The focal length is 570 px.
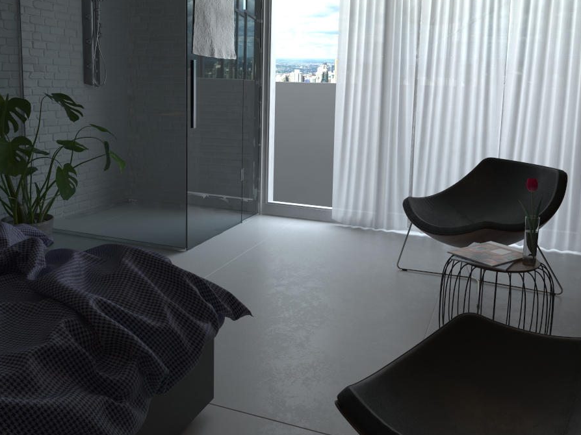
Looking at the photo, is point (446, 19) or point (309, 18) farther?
point (309, 18)

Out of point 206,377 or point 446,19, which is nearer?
point 206,377

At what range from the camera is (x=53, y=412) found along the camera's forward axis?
46.9 inches

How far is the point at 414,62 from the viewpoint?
164 inches

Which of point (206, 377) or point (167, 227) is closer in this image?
point (206, 377)

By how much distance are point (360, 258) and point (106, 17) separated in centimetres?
233

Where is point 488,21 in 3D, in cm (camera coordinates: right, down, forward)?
(138, -137, 392)

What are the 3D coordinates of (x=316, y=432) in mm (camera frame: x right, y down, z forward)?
(85, 713, 1998)

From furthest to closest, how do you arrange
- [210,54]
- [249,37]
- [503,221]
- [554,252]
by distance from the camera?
[249,37], [554,252], [210,54], [503,221]

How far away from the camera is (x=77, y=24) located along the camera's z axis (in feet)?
12.5

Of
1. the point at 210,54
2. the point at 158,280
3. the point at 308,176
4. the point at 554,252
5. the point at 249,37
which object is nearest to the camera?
the point at 158,280

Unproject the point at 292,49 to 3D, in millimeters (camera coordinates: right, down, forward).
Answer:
(15, -1379, 4594)

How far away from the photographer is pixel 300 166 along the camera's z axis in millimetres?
4792

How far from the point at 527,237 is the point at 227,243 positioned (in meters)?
2.24

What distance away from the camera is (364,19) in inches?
167

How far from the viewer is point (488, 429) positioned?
5.12 ft

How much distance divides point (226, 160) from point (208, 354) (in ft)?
7.89

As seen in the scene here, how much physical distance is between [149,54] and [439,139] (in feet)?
7.03

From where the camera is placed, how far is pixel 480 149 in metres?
4.15

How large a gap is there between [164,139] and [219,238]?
0.86 meters

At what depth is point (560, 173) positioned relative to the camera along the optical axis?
10.5 ft

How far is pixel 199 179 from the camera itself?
3.91m

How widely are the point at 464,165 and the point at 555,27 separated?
3.63 ft
